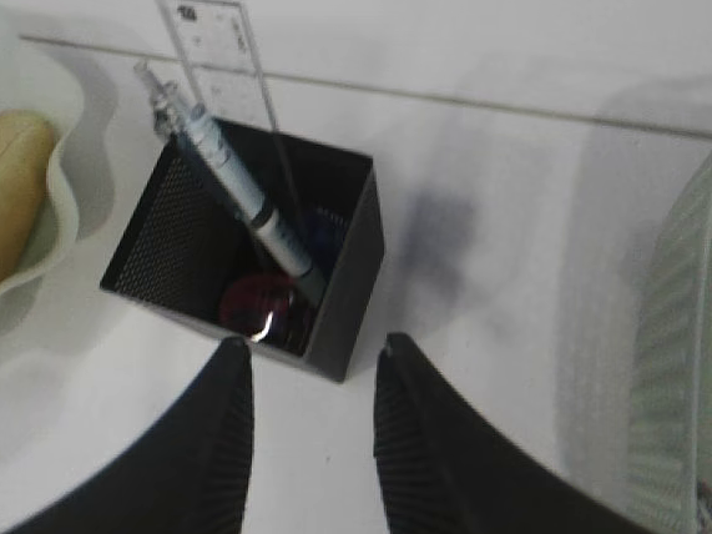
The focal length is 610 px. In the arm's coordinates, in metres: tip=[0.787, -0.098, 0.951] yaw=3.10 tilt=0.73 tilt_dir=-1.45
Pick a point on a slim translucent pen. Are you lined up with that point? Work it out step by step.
Slim translucent pen: pixel (232, 179)
Spot straight below the gripper: (356, 383)
Gap right in the image ≈ -0.036 m
Gap up in the image ≈ 0.065 m
Image right, in the arm's axes = (cos(yaw), sin(yaw)) = (cos(3.10), sin(3.10)) = (-0.999, 0.042)
Image up, in the arm's axes = (-sin(yaw), cos(yaw)) = (-0.042, -0.999)
Move = gap right * image right + gap up * image up = -0.036 * (-0.999, 0.042) + 0.065 * (-0.042, -0.999) = (0.033, -0.066) m
Goal = tip + move = (0.787, -0.098) + (0.033, -0.066) = (0.820, -0.164) m
Length of the move = sqrt(0.033^2 + (-0.066)^2) = 0.074 m
Lined up (within 0.02 m)? 0.074 >= 0.02, so no
